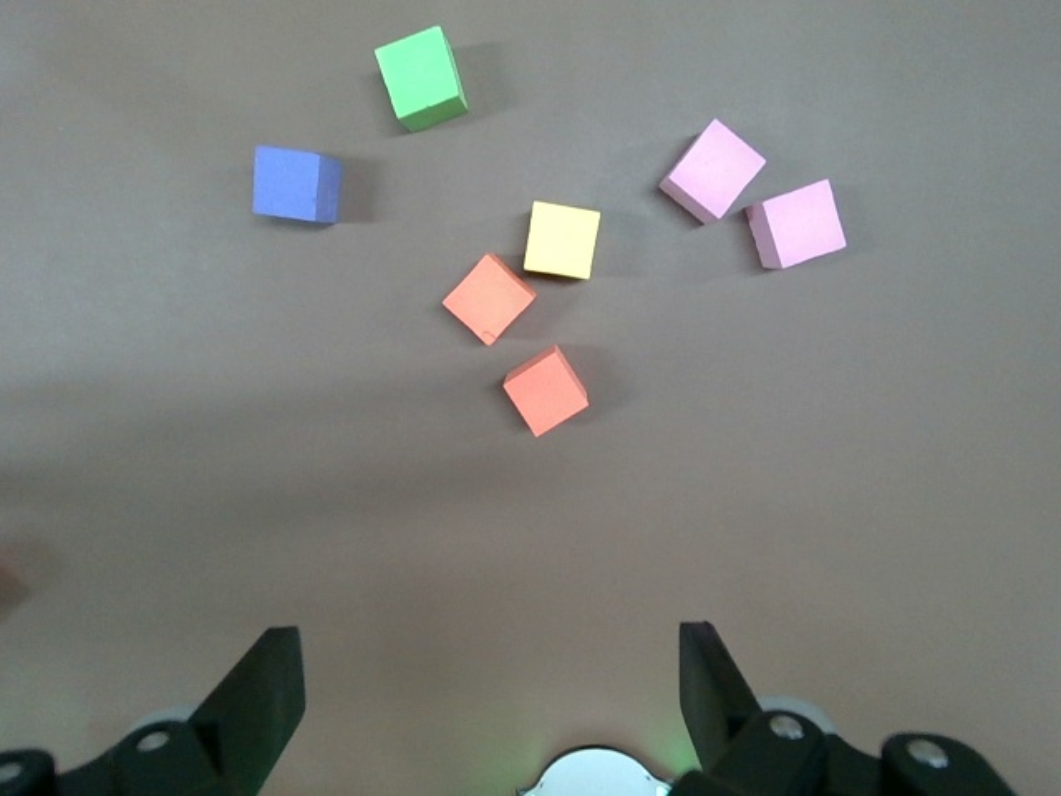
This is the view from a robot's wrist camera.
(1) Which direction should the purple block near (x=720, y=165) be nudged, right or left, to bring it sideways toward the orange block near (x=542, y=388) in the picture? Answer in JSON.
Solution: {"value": "left"}
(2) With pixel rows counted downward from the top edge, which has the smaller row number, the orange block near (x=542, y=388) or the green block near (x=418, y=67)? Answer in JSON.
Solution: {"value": "the green block"}
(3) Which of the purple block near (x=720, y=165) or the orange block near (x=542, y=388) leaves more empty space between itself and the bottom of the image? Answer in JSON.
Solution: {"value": "the purple block"}
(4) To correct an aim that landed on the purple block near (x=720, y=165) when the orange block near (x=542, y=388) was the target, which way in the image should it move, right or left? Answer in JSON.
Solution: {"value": "left"}
